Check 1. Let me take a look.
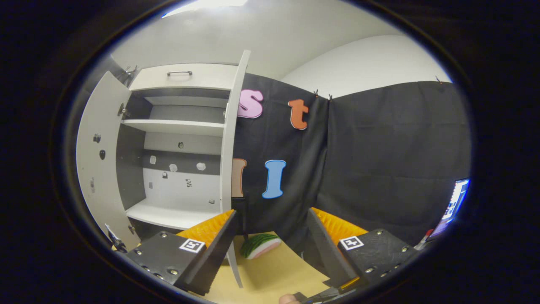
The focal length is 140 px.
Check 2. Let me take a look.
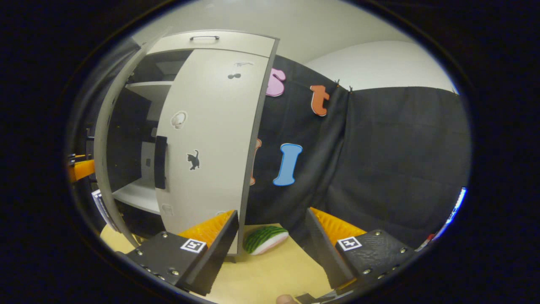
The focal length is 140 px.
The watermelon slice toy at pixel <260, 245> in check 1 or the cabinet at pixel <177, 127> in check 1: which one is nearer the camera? the cabinet
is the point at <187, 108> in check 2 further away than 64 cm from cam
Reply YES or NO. NO
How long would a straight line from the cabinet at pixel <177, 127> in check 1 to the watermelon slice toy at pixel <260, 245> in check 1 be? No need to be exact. approx. 73 cm
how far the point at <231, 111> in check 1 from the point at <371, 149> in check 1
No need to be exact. approx. 93 cm
